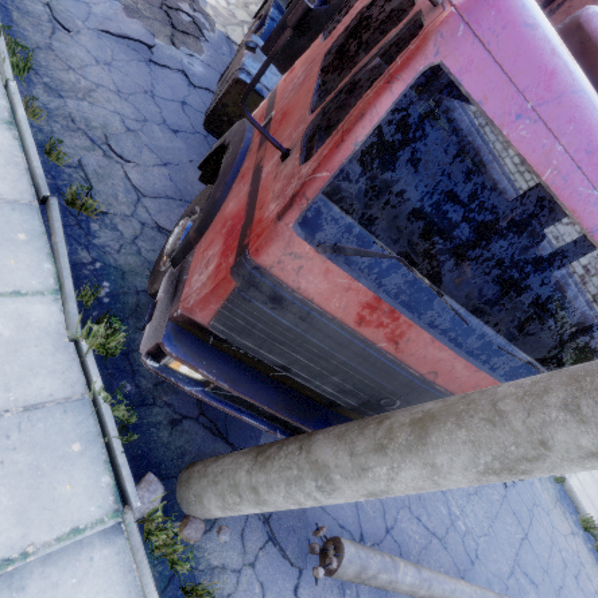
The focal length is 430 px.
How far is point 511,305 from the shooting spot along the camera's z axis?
436 centimetres

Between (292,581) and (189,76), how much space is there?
7.28m

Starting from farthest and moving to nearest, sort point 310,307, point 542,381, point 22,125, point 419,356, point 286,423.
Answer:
1. point 22,125
2. point 286,423
3. point 419,356
4. point 310,307
5. point 542,381

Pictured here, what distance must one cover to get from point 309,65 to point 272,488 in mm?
2901

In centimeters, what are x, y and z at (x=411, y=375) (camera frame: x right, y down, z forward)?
(70, 49, 277)

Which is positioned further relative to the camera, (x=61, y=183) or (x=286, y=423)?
(x=61, y=183)

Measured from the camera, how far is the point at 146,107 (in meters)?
6.01

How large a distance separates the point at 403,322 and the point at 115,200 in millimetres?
3727

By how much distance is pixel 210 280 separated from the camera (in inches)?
97.2

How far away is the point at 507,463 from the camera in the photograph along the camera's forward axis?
1957 mm

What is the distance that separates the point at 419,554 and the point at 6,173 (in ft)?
20.7

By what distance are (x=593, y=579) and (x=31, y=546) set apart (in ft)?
31.7

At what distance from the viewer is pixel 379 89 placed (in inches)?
75.5

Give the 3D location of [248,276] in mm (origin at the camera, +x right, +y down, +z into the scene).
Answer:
(-270, -112, 2239)

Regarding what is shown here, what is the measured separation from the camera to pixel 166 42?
284 inches

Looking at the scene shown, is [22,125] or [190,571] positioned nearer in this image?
[190,571]

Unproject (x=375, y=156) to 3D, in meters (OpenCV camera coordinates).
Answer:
(0.55, -1.05, 3.32)

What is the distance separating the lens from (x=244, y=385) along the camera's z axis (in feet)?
9.73

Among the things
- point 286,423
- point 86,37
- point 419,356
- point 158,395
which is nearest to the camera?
point 419,356

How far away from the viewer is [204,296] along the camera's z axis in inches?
95.7

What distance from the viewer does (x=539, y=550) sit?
737 centimetres

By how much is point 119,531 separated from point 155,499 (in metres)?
0.34

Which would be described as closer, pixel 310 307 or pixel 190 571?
pixel 310 307
